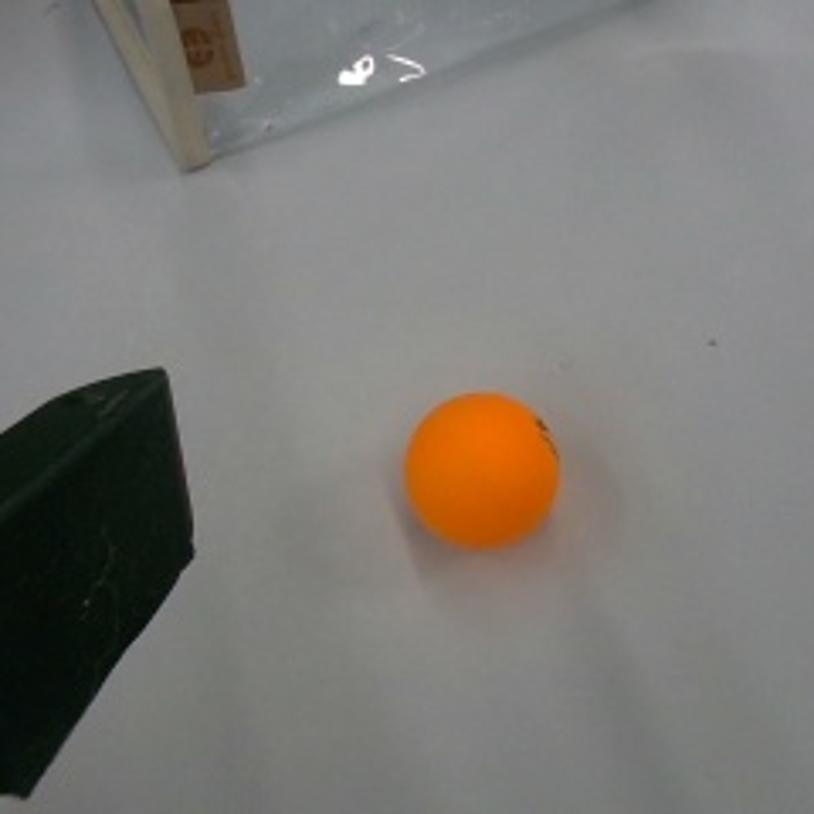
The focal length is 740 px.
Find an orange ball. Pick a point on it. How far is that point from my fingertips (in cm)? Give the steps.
Where the fingertips would meet: pixel (552, 449), depth ≈ 11.2 cm
Orange ball: pixel (483, 469), depth ≈ 17.8 cm
Forward = object depth − fingertip depth = 17.8 − 11.2 = 6.6 cm
Right of the fingertips ≈ -1.1 cm
Down from the fingertips ≈ 0.9 cm
Straight-line distance = √(forward² + right² + down²) = √(6.6² + (-1.1)² + 0.9²) = 6.8 cm
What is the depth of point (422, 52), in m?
0.293
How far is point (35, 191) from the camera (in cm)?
26.7
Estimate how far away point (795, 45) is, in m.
0.288
